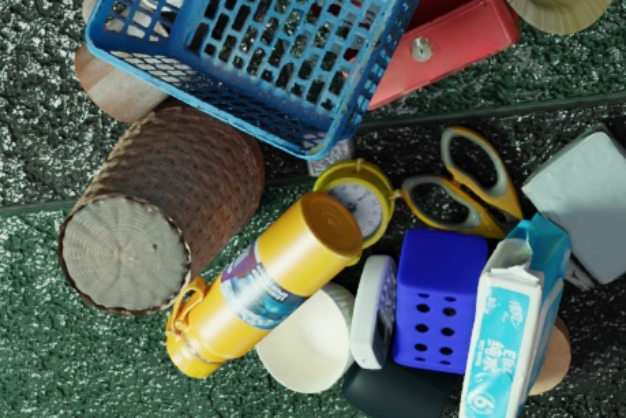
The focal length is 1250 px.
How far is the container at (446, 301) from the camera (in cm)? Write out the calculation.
Opposite edges: (449, 231), (421, 369)
Physical size parallel to the image plane ≈ 13.6 cm
Size in the image = sqrt((449 - 421)^2 + (369 - 231)^2) = 141 px
Depth = focal length * physical size / size in the image = 1250 * 13.6 / 141 = 120.6 cm
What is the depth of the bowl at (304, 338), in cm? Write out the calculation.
Opposite edges: (268, 372), (354, 295)
Physical size parallel to the image plane ≈ 11.6 cm
Size in the image = sqrt((354 - 268)^2 + (372 - 295)^2) = 115 px
Depth = focal length * physical size / size in the image = 1250 * 11.6 / 115 = 126.1 cm
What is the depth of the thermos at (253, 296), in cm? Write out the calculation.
Opposite edges: (169, 358), (347, 209)
Physical size parallel to the image plane ≈ 22.4 cm
Size in the image = sqrt((347 - 169)^2 + (358 - 209)^2) = 232 px
Depth = focal length * physical size / size in the image = 1250 * 22.4 / 232 = 120.7 cm
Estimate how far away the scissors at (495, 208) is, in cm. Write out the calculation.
Opposite edges: (442, 163), (592, 281)
Physical size parallel to the image plane ≈ 18.6 cm
Size in the image = sqrt((592 - 442)^2 + (281 - 163)^2) = 191 px
Depth = focal length * physical size / size in the image = 1250 * 18.6 / 191 = 121.7 cm
